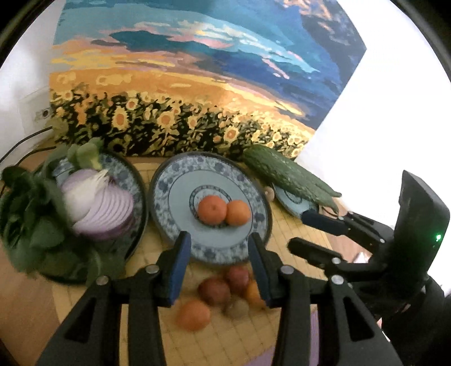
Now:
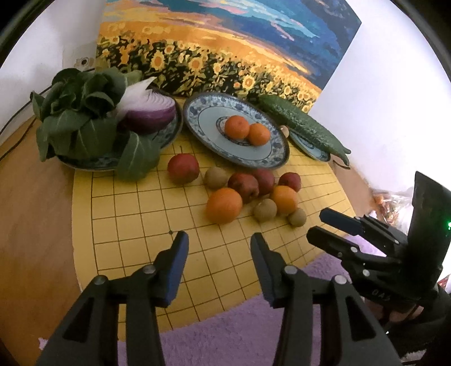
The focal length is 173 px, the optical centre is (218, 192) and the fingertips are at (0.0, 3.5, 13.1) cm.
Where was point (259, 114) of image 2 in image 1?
[241, 174]
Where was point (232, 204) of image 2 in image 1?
[200, 319]
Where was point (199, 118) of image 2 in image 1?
[170, 196]
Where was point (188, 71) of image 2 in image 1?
[158, 129]
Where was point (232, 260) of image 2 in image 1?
[206, 357]
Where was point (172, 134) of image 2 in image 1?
[137, 233]
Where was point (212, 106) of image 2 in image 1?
[187, 172]
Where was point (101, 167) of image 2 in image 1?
[72, 279]
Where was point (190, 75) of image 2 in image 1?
[160, 132]
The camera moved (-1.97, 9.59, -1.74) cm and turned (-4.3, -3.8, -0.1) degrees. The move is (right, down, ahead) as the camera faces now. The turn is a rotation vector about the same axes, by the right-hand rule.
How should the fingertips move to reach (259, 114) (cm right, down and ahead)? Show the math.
Match in image 1: (241, 174)
Lens distortion: too large to triangulate
Depth by eye ≈ 29.4 cm
Right of the camera ≈ 7.7 cm
Down from the camera ≈ -14.6 cm
From the fingertips = (right, down, depth) − fingertips = (7.7, -14.6, 29.4) − (0.0, 3.5, 13.1) = (7.7, -18.1, 16.3) cm
Is that point where the fingertips would close? no
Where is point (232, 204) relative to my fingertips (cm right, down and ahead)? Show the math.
Match in image 1: (200, 319)
Lens distortion: too large to triangulate
Depth by eye ≈ 15.1 cm
Right of the camera = (x − centre x) × depth ÷ focal length = (232 − 218) × 15.1 ÷ 173 = 1.2 cm
Down from the camera = (y − centre y) × depth ÷ focal length = (204 − 192) × 15.1 ÷ 173 = 1.0 cm
From the fingertips = (right, down, depth) − fingertips = (1.2, 1.0, 15.1) − (0.0, 3.5, 13.1) = (1.2, -2.5, 2.0) cm
Is that point where the fingertips would close? no
